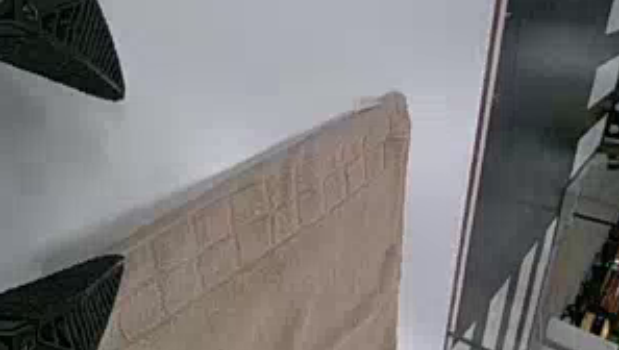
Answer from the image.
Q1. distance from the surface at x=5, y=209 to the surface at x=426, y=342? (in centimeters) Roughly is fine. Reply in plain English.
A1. I'd say 60 cm.

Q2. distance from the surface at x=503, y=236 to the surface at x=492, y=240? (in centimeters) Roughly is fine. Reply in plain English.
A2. I'd say 33 cm.

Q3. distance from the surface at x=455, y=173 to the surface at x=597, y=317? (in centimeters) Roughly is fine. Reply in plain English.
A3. I'd say 1007 cm.

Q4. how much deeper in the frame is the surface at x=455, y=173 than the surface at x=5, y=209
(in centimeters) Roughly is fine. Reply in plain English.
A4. The surface at x=455, y=173 is 38 cm farther back.

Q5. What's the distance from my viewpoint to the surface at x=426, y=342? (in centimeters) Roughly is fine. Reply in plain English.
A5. Somewhere near 66 cm.

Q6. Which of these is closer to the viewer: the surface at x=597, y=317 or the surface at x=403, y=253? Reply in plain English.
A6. The surface at x=403, y=253 is closer to the camera.

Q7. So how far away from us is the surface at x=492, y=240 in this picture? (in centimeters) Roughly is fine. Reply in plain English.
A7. 398 cm or so.

